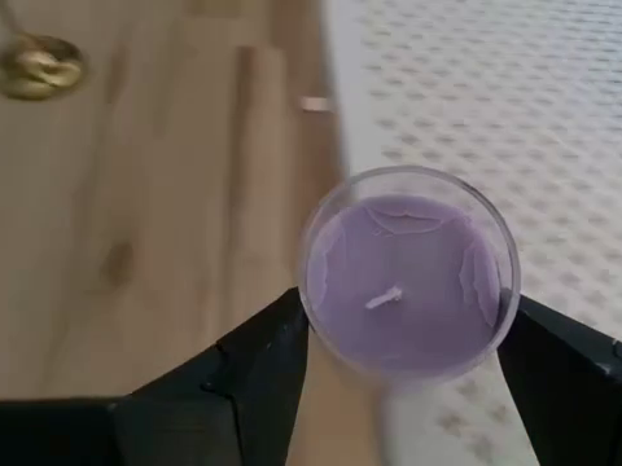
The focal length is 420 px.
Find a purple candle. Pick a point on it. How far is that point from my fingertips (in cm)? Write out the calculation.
Where the fingertips would meet: at (409, 305), depth ~ 10.9 cm
Purple candle: at (408, 288), depth ~ 10.0 cm
Ahead = object depth - fingertip depth = 10.0 - 10.9 = -0.9 cm
Right of the fingertips ~ -0.1 cm
Down from the fingertips ~ -0.6 cm
Distance = sqrt(ahead**2 + right**2 + down**2) = sqrt((-0.9)**2 + (-0.1)**2 + (-0.6)**2) = 1.1 cm
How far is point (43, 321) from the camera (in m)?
0.254
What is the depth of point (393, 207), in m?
0.107
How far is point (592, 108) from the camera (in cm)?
19.7
